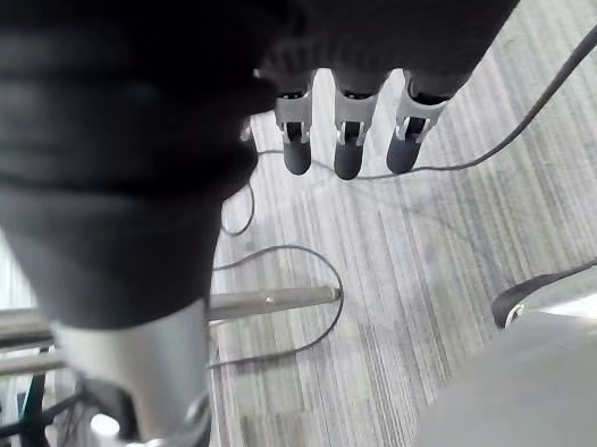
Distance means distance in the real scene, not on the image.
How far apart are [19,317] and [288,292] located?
356 mm

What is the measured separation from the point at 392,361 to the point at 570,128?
476mm

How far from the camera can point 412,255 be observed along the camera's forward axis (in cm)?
63.3

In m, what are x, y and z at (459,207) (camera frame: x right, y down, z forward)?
(0.281, -0.028, 0.600)

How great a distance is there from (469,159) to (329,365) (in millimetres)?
476

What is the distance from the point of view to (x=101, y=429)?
3.36 inches

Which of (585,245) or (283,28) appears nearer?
(283,28)

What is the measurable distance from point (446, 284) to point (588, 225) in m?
0.217

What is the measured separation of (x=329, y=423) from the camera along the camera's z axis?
2.212ft

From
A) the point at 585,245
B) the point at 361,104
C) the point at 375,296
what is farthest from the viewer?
the point at 375,296

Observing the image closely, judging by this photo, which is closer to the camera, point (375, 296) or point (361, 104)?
point (361, 104)

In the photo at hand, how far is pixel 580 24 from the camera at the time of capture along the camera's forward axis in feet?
1.737

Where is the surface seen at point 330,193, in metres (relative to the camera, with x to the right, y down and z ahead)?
(0.071, -0.065, 0.755)

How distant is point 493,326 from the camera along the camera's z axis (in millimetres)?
547

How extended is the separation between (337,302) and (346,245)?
119 mm

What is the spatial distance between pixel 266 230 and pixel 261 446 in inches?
19.43

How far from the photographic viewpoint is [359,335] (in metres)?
0.666

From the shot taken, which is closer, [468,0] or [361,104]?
[468,0]

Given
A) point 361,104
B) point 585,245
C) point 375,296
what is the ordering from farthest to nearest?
point 375,296 → point 585,245 → point 361,104

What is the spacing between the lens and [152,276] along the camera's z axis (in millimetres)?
63

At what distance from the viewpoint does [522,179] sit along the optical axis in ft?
1.793

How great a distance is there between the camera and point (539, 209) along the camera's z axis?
0.528 meters

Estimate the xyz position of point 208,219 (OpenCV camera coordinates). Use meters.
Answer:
(-0.017, -0.001, 0.063)
